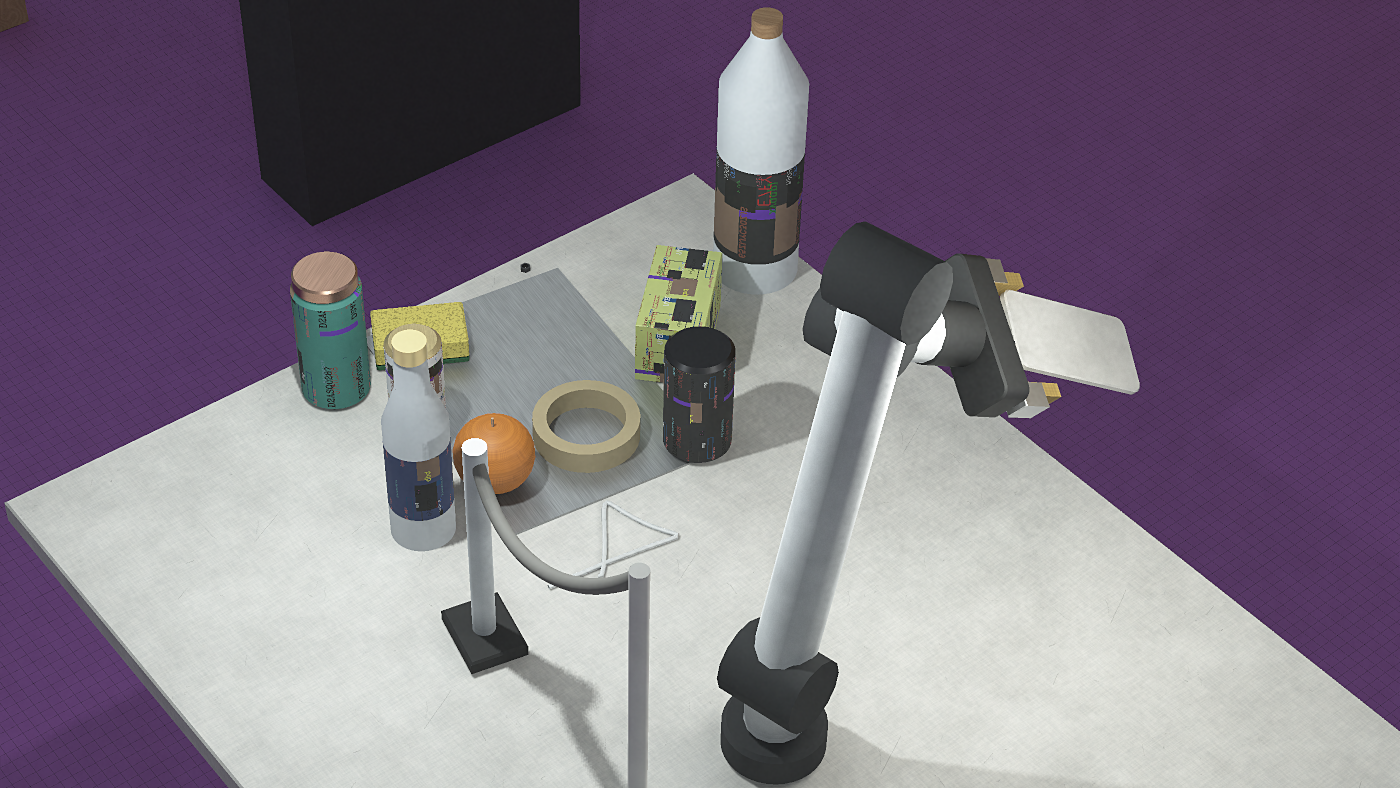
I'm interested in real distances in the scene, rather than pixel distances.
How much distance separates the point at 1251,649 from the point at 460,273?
6.303 ft

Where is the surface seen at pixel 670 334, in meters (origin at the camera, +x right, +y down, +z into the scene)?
(-0.028, -0.057, 2.392)

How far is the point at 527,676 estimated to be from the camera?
2162 mm

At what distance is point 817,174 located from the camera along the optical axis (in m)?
4.07

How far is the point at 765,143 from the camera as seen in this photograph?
2409mm

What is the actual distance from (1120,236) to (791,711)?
211.6cm

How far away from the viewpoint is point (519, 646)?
7.113 ft

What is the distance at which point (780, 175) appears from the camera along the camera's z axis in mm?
2441

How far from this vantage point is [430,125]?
3.98 meters

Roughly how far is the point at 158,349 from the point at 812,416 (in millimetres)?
1609

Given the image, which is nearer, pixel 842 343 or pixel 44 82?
pixel 842 343

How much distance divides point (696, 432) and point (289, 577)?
39.8cm

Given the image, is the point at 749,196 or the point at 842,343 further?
the point at 749,196

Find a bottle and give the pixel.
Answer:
(417, 451)

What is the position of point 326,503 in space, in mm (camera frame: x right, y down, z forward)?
(-347, 102, 2310)

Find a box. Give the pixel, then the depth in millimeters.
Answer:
[675, 303], 2415 millimeters

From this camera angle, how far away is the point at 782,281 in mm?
2541

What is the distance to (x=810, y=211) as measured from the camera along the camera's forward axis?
13.130 ft

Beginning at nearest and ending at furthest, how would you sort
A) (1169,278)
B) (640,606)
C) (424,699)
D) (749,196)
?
1. (640,606)
2. (424,699)
3. (749,196)
4. (1169,278)
